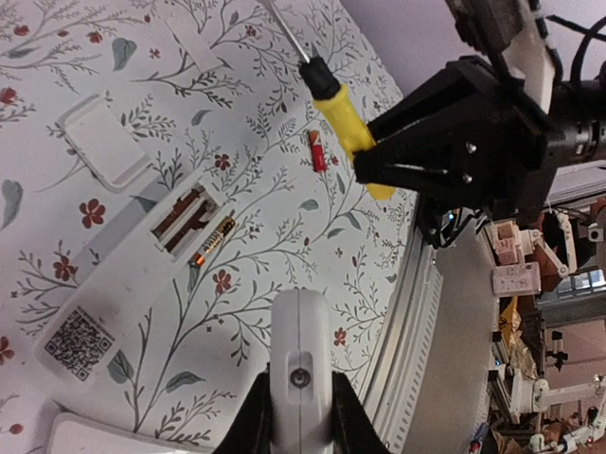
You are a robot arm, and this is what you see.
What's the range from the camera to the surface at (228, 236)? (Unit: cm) 22.4 centimetres
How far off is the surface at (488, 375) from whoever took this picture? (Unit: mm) 625 millimetres
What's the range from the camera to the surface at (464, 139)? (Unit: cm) 14.2 centimetres
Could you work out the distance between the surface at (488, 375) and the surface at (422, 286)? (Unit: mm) 443 millimetres
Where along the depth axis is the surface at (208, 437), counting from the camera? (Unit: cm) 17.2 centimetres
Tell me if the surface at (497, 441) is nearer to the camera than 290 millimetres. no
